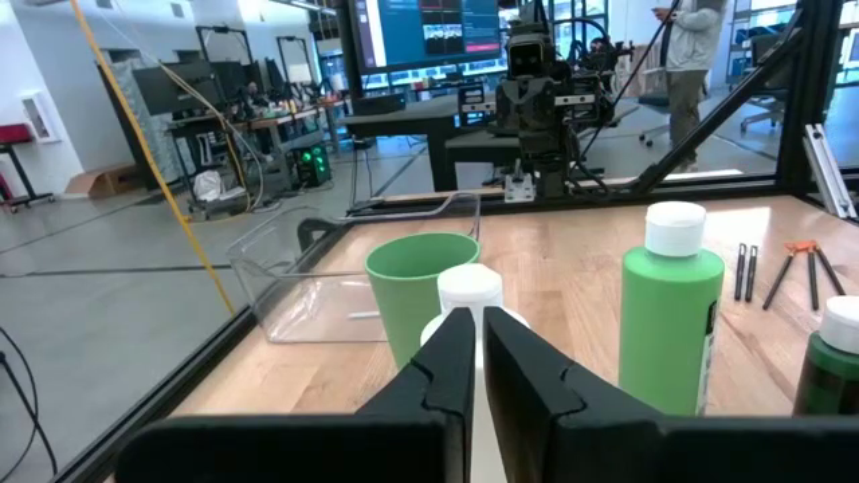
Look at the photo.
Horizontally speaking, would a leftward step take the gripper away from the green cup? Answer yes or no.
No.

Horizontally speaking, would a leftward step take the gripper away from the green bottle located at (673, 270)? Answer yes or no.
Yes.

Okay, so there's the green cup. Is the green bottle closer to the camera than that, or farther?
Closer.

